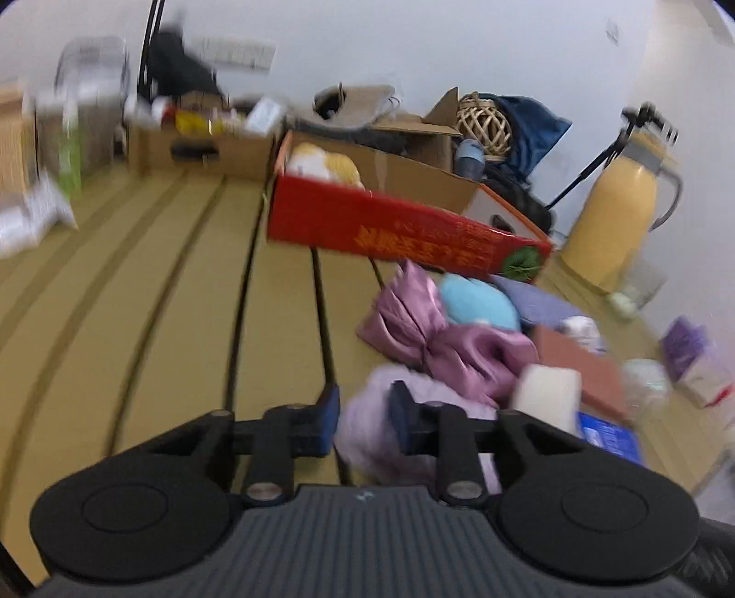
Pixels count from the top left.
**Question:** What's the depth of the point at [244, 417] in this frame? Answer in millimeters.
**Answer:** 161 millimeters.

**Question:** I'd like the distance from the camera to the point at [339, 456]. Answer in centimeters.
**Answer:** It's roughly 15 centimeters from the lens.

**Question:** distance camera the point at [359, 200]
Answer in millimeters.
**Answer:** It's about 290 millimeters away.

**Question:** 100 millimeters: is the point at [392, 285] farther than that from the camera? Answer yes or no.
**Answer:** yes

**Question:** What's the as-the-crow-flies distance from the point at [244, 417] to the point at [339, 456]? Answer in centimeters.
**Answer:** Around 5 centimeters, point to point.

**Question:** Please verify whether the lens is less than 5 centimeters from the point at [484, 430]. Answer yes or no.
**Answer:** no

